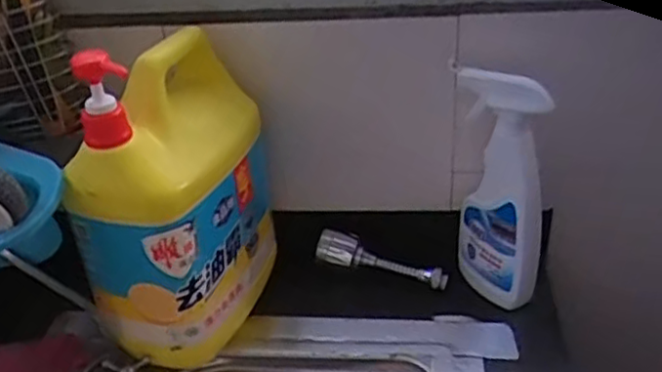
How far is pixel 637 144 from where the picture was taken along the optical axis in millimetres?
613

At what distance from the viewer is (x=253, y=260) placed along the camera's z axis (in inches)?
27.79

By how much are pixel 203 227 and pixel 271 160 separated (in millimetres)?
300

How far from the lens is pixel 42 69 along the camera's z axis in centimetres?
66.0

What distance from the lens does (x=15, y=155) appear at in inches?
23.62

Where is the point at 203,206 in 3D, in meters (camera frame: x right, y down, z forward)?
(-0.113, 0.018, 0.601)

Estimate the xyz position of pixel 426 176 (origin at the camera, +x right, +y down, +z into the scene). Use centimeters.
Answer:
(10.8, -1.1, 77.4)

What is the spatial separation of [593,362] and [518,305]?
10.25 inches

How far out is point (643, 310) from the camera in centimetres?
85.8

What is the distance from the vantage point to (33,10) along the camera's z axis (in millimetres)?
651

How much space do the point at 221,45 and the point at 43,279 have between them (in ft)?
1.040

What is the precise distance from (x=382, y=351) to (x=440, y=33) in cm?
32.8

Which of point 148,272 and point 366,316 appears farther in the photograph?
point 366,316

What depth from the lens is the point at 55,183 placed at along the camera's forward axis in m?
0.567

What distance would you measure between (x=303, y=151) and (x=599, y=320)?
435 mm

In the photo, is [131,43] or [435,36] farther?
[131,43]

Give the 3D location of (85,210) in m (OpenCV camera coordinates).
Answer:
(-0.210, 0.021, 0.580)

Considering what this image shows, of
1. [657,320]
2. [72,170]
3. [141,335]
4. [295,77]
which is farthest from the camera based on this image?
[657,320]

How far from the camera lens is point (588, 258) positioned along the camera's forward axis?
2.616 ft

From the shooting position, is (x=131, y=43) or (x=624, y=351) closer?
(x=131, y=43)

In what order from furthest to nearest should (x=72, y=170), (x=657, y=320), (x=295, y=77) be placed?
1. (x=657, y=320)
2. (x=295, y=77)
3. (x=72, y=170)

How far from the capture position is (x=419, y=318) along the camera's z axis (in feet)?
2.413

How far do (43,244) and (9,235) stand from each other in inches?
2.16
